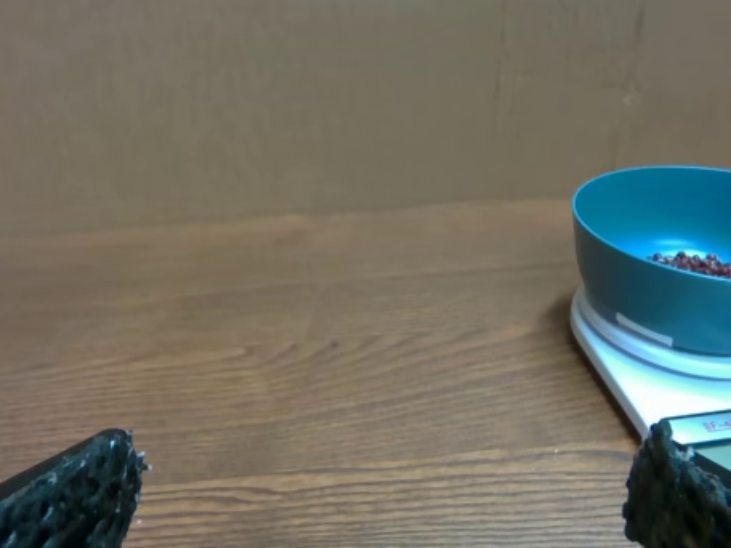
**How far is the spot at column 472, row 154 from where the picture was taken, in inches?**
23.3

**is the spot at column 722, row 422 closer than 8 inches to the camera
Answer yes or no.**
No

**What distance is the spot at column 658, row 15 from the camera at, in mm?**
518

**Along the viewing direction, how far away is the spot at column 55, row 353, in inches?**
16.4

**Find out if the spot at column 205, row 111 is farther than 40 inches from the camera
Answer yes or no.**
No

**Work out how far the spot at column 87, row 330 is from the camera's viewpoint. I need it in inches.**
17.3

